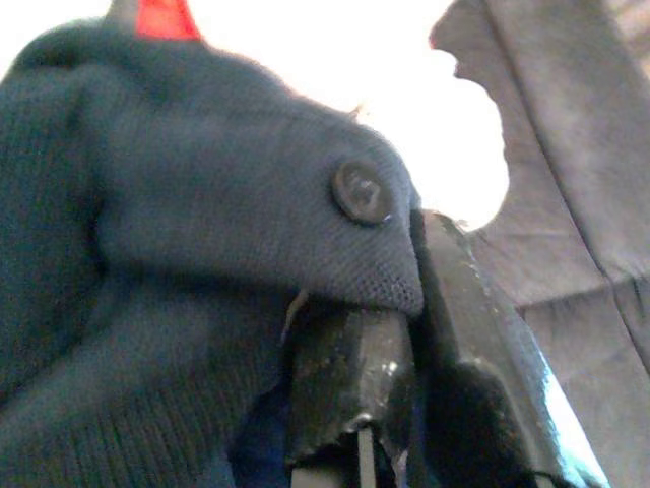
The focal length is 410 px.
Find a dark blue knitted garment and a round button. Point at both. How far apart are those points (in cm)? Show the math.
Dark blue knitted garment: at (203, 224), depth: about 6.3 cm
Round button: at (362, 191), depth: about 6.4 cm
Offset across the image: about 2.5 cm
Depth offset = 6.4 - 6.3 = 0.1 cm
Straight-line distance = sqrt(offset across the image^2 + depth offset^2) = sqrt(2.5^2 + 0.1^2) = 2.5 cm
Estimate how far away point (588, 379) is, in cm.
72.2
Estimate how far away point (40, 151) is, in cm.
6.5
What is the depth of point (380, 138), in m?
0.075
